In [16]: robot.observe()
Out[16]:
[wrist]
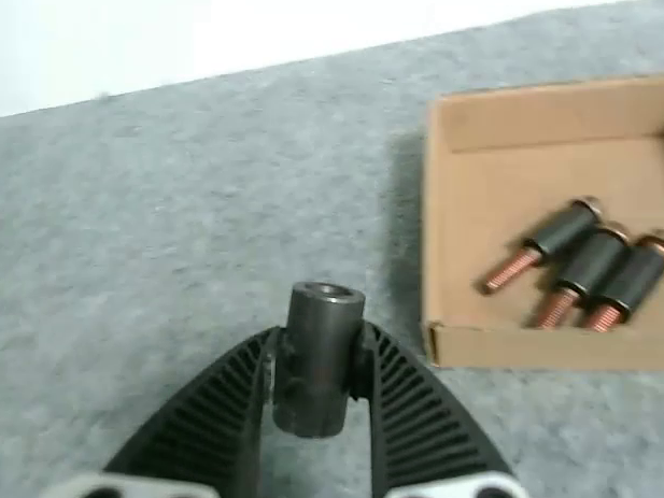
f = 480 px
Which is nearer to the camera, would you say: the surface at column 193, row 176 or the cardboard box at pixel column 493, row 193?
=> The cardboard box at pixel column 493, row 193
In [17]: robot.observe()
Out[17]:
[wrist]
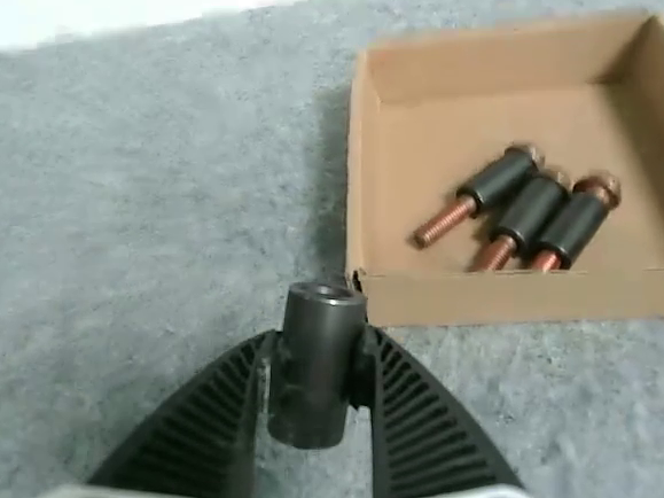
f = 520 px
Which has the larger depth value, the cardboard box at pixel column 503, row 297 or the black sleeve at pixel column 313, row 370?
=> The cardboard box
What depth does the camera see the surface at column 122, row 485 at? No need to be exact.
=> ~0.08m
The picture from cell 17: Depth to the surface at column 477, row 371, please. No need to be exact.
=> ~0.19m
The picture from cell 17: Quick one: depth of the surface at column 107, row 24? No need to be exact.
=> ~0.41m
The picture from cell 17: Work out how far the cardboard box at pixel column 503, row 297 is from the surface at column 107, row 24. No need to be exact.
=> ~0.38m
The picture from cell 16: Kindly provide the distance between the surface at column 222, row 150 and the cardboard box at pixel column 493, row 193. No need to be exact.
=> ~0.20m
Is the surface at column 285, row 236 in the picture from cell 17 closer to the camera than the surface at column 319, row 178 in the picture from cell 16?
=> Yes
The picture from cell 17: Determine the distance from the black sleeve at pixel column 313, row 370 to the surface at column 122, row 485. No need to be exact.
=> ~0.05m
